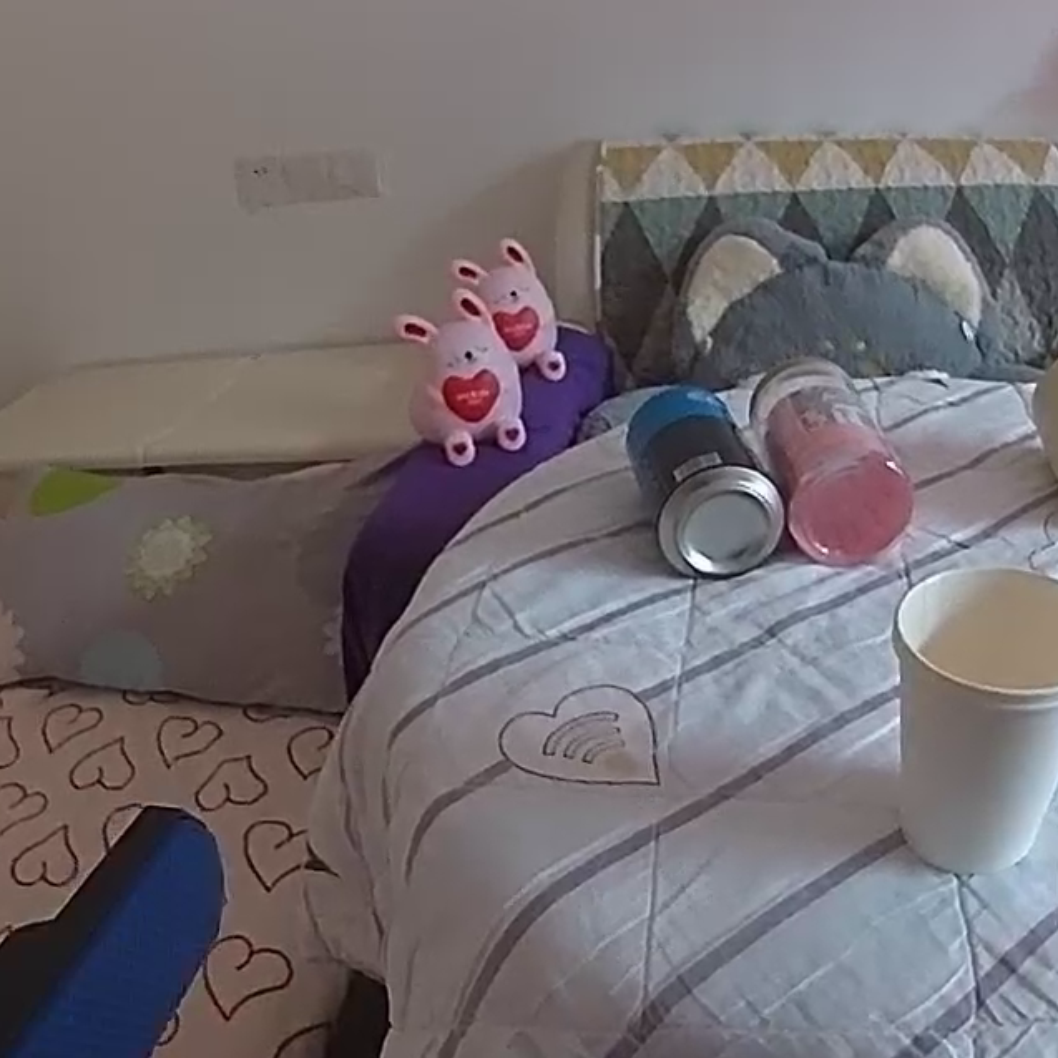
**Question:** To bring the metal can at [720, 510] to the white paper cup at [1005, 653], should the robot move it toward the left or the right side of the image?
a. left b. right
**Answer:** b

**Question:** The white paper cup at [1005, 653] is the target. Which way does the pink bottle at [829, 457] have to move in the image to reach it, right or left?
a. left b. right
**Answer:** b

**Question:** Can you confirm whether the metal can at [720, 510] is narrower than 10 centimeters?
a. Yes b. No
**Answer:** a

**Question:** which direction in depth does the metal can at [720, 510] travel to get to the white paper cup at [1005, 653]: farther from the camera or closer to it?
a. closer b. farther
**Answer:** a

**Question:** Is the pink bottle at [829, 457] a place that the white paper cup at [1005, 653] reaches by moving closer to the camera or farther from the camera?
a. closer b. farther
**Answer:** b

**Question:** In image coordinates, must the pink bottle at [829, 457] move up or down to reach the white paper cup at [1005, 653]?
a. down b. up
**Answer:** a

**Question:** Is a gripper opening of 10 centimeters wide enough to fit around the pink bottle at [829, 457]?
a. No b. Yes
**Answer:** b

